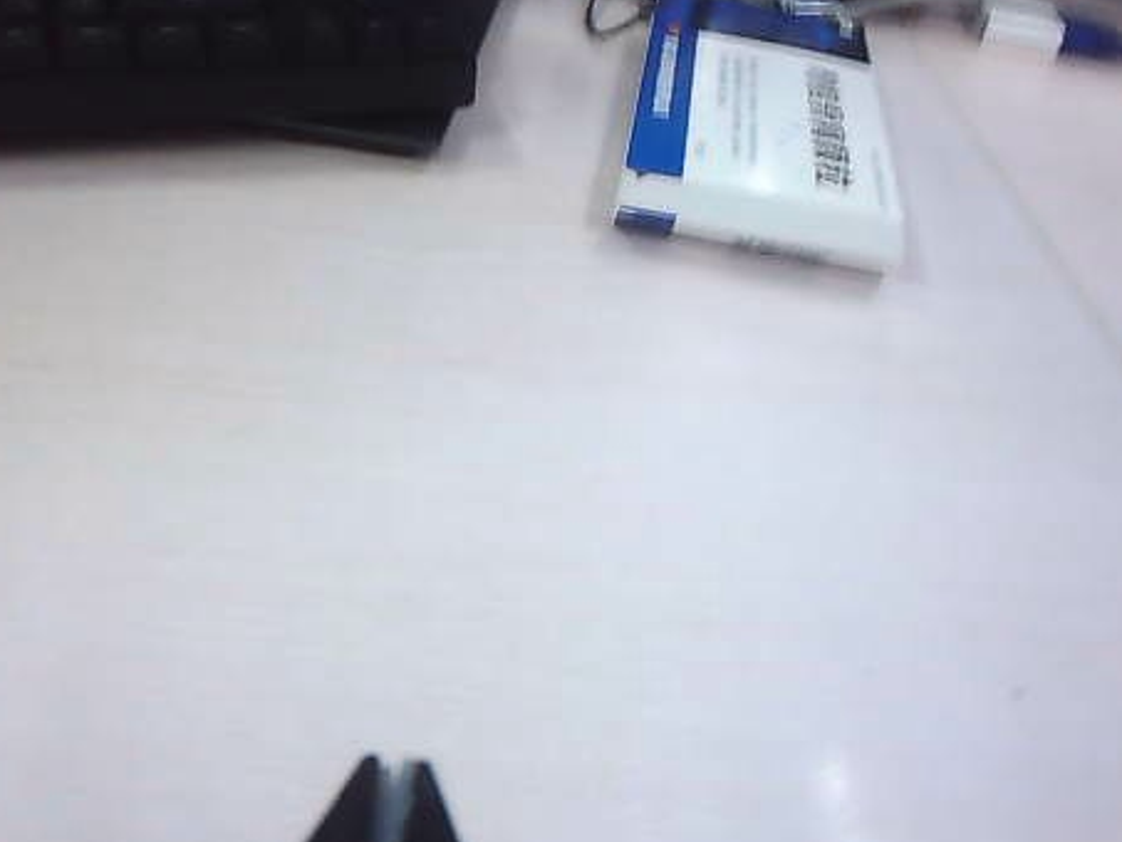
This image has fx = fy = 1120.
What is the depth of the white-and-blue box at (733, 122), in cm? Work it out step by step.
Actual size: about 9.6 cm
Edge pixels: (636, 105), (889, 150)
Size in the image = sqrt((889 - 636)^2 + (150 - 105)^2) = 257 px
Depth = focal length * actual size / size in the image = 1120 * 9.6 / 257 = 41.8 cm
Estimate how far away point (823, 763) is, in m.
0.238
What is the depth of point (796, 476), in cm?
30.6
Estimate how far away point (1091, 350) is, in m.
0.374
